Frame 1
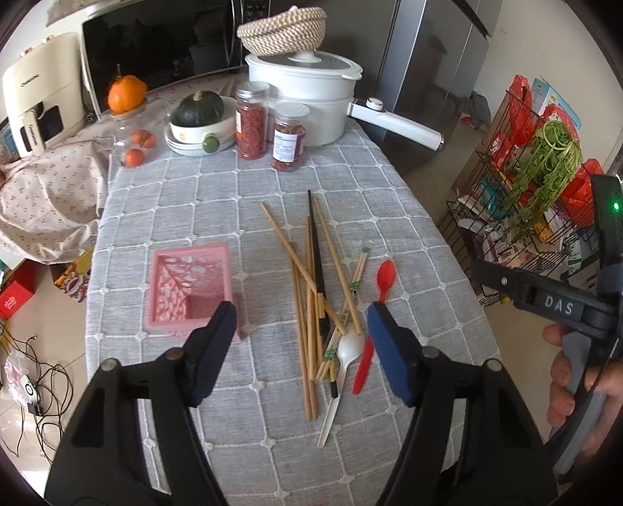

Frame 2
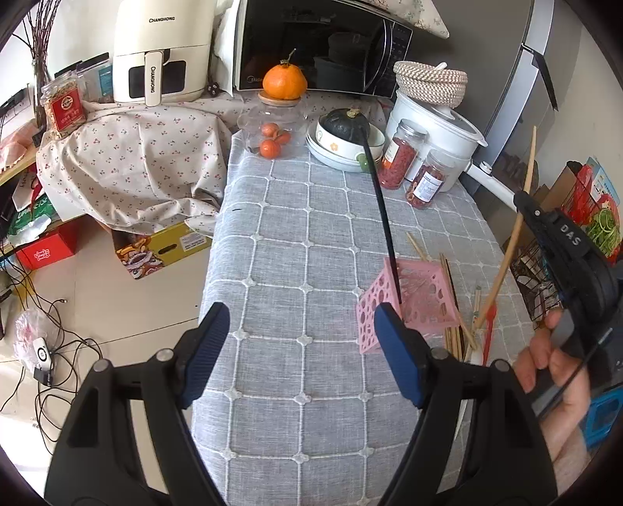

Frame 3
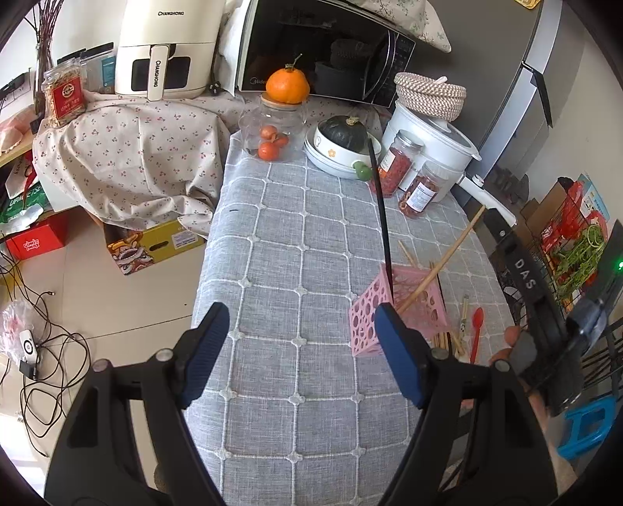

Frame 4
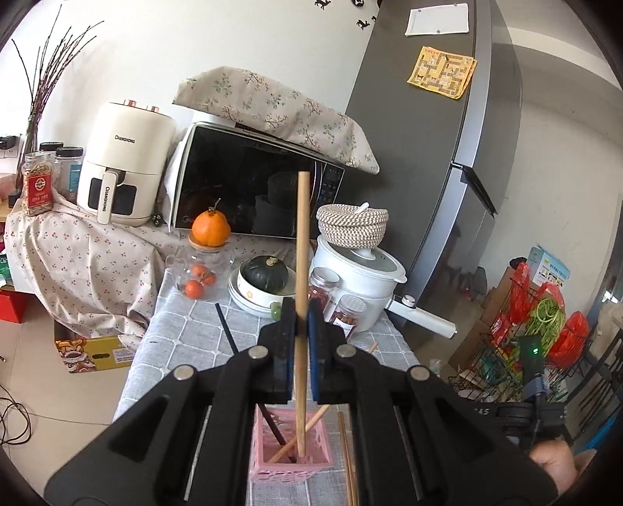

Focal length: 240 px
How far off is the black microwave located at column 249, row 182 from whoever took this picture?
21.8 inches.
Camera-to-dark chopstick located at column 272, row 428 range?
8.1 inches.
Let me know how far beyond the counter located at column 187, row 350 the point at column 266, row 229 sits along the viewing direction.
11.8 inches.
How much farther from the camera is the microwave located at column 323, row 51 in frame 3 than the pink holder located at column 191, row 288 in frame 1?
5.7 inches.
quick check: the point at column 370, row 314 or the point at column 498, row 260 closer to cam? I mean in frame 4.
The point at column 370, row 314.
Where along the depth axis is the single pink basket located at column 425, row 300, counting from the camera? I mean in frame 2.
9.6 inches.
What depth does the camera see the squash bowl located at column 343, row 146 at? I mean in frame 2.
16.5 inches.
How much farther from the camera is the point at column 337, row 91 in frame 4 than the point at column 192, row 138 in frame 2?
17.6 inches.
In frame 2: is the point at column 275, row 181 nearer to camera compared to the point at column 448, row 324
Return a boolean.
False
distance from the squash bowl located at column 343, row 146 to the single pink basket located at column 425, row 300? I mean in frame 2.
12.3 inches.
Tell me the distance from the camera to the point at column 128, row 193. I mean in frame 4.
17.4 inches.
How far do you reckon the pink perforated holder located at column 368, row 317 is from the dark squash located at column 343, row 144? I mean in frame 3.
13.4 inches.
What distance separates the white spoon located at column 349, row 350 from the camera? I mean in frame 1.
9.8 inches.
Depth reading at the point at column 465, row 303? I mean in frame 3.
14.0 inches.
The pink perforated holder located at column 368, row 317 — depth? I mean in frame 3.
9.7 inches.
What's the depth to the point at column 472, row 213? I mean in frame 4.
26.2 inches.
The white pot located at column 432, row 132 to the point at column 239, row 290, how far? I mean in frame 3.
17.6 inches.
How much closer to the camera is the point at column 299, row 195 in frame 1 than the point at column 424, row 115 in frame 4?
9.5 inches.
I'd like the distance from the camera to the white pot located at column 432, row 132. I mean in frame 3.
15.1 inches.
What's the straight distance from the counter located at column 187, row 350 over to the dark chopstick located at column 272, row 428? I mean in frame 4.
8.5 inches.
